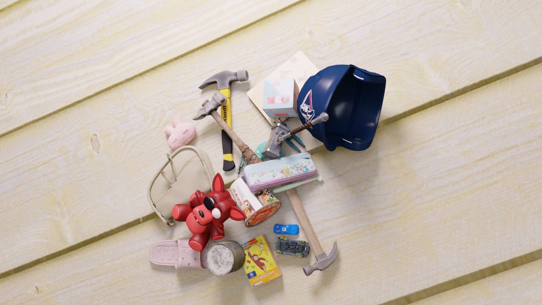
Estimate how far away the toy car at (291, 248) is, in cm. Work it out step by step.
Edge pixels: (274, 244), (309, 250)
Real size ≈ 10.4 cm
Size in pixels = √((309 − 274)² + (250 − 244)²) = 36 px
Focal length ≈ 390 px
Depth = focal length × real size / size in pixels = 390 × 10.4 / 36 = 112.7 cm
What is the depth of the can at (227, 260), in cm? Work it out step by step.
Edge pixels: (205, 258), (245, 258)
Real size ≈ 11.2 cm
Size in pixels = 245 − 205 = 40 px
Depth = focal length × real size / size in pixels = 390 × 11.2 / 40 = 109.2 cm
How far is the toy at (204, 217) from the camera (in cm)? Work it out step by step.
Edge pixels: (189, 245), (243, 211)
Real size ≈ 18.4 cm
Size in pixels = √((243 − 189)² + (245 − 211)²) = 64 px
Depth = focal length × real size / size in pixels = 390 × 18.4 / 64 = 112.1 cm
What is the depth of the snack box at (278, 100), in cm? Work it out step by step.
Edge pixels: (280, 78), (280, 117)
Real size ≈ 11.5 cm
Size in pixels = 117 − 78 = 39 px
Depth = focal length × real size / size in pixels = 390 × 11.5 / 39 = 115.0 cm
